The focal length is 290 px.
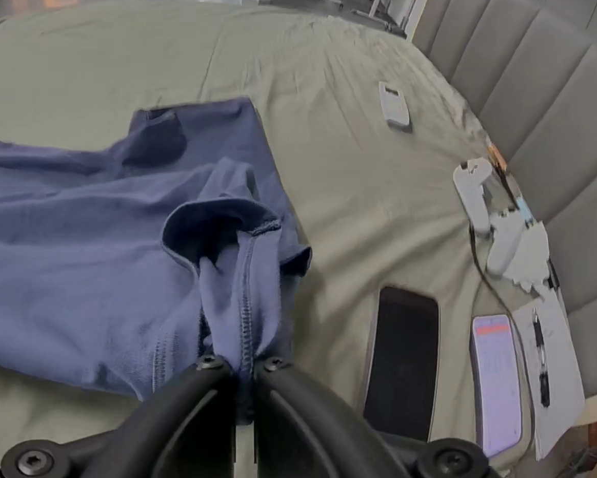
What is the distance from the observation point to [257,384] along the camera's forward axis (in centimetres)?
8.4

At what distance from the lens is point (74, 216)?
21.3 centimetres

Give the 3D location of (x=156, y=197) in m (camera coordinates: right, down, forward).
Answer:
(-0.128, -0.037, 0.241)

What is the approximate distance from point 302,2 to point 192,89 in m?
3.268

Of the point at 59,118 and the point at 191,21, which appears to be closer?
the point at 59,118

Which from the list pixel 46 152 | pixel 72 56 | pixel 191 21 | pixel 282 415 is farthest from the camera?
pixel 191 21

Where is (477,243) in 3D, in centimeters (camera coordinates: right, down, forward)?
(25.4, 0.9, 36.7)

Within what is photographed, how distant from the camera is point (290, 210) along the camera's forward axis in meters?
0.302

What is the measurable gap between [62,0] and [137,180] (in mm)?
4274

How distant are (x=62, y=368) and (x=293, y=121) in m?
0.395

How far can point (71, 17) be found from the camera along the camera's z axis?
49.8 centimetres

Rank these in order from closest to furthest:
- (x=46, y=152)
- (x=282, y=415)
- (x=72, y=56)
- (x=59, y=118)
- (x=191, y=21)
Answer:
(x=282, y=415) → (x=46, y=152) → (x=59, y=118) → (x=72, y=56) → (x=191, y=21)

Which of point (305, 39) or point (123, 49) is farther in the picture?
point (305, 39)

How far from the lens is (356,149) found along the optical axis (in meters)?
0.397

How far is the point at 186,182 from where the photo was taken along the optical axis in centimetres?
25.5

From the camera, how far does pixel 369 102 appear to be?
484 mm

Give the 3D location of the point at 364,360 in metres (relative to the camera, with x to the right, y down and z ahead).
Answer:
(0.062, 0.108, 0.247)

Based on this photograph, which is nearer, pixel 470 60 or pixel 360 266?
pixel 360 266

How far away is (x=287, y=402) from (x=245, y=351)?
0.094ft

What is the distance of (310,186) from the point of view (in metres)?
0.335

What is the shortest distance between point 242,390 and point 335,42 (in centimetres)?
78.8

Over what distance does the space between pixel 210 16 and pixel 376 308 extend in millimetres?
782

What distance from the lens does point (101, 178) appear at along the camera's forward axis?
0.250m
